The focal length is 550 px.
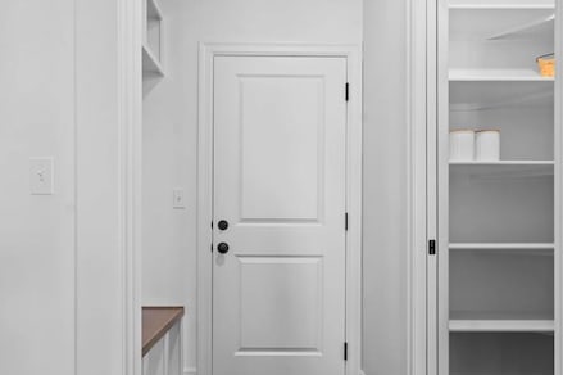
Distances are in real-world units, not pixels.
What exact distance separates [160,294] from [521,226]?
2.15m

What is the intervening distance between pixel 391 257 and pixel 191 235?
137cm

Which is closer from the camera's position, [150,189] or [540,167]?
[540,167]

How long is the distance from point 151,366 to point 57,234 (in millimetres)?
1162

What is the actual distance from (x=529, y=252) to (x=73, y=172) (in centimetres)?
225

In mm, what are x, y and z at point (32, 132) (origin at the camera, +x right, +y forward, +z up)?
(-781, 1732, 170)

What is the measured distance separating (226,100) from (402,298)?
1.75 m

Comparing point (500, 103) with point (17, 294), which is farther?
point (500, 103)

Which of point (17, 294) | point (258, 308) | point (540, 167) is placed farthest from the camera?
point (258, 308)

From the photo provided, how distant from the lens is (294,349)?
3401 mm

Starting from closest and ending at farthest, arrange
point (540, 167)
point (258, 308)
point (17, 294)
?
point (17, 294) → point (540, 167) → point (258, 308)

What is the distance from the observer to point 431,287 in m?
2.13

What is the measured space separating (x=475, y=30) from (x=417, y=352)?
1.76 m

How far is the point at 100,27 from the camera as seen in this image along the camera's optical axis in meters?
1.76

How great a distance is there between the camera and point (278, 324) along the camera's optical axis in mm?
3399

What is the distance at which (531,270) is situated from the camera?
306 centimetres

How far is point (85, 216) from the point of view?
174 centimetres

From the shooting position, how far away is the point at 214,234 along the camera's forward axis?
3.42m

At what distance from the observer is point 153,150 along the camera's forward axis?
3.43 m

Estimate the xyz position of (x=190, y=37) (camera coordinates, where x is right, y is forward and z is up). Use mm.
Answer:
(-567, 3465, 926)

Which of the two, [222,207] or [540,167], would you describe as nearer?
[540,167]

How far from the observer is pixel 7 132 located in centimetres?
173

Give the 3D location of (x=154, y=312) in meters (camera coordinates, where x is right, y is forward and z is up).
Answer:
(-0.74, 3.18, -0.73)
